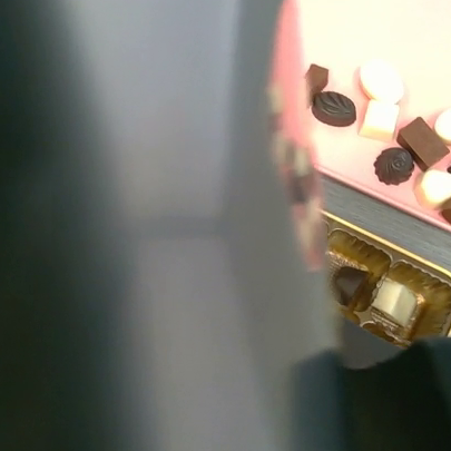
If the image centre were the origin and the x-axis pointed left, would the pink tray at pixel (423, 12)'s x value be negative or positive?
negative
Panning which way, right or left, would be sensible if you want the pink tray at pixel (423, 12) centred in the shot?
right
